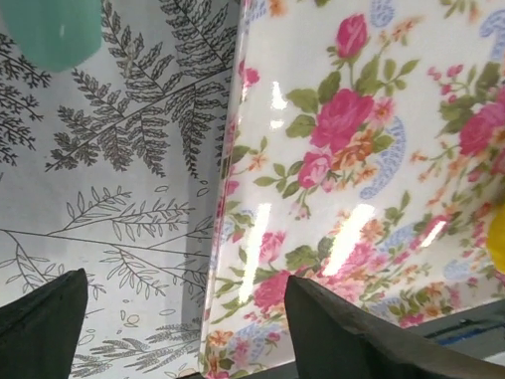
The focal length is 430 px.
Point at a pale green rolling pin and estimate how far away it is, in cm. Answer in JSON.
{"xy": [51, 17], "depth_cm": 9.0}
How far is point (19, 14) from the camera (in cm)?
8.9
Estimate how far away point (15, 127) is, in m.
0.126
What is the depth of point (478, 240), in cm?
25.3
